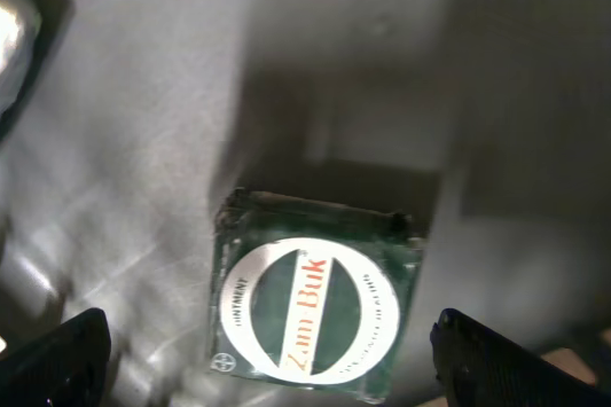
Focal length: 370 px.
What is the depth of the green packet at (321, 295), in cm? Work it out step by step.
Actual size ~ 5.7 cm
Edge pixels: (213, 274), (407, 312)
Apparent size = sqrt((407 - 213)**2 + (312 - 274)**2) = 198 px
Distance = focal length * actual size / apparent size = 370 * 5.7 / 198 = 10.7 cm
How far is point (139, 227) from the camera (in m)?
0.142
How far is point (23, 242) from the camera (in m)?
0.151
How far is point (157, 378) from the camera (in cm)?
16.6
